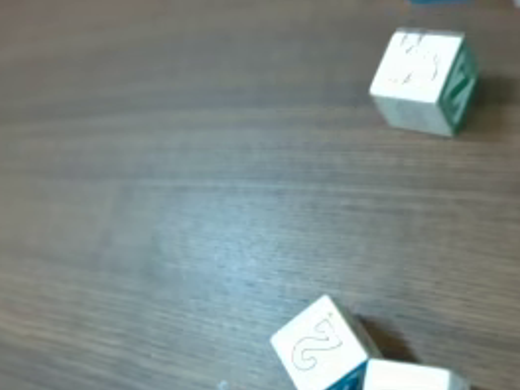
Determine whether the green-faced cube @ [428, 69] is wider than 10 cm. no
